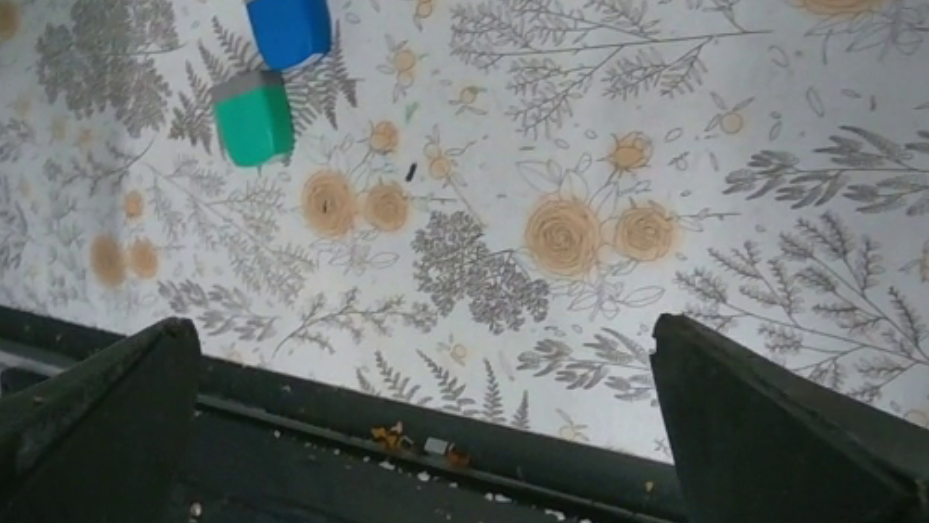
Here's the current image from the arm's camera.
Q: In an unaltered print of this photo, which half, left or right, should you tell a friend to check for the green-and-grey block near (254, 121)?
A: Left
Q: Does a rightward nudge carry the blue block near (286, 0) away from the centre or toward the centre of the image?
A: Toward the centre
